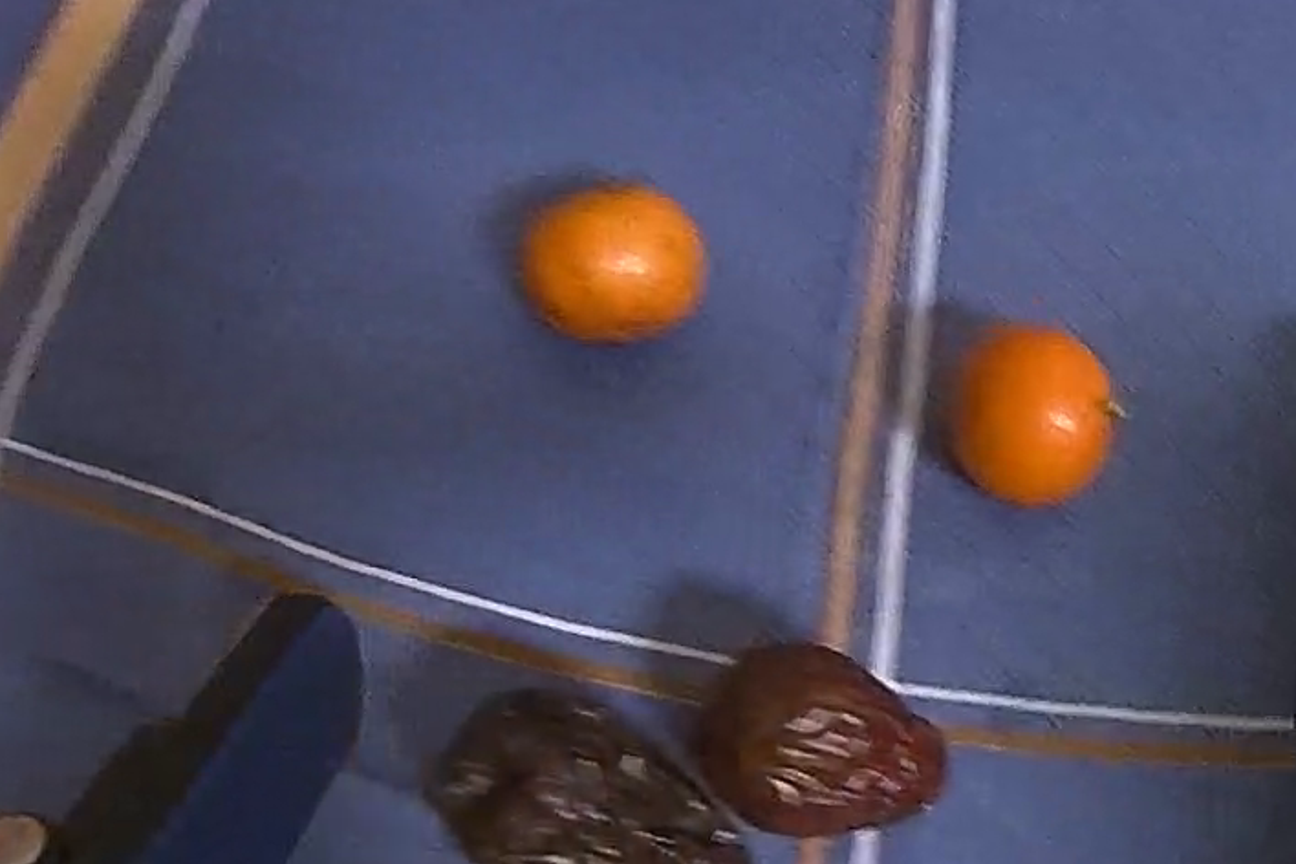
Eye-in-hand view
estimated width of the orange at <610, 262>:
1.4 inches.
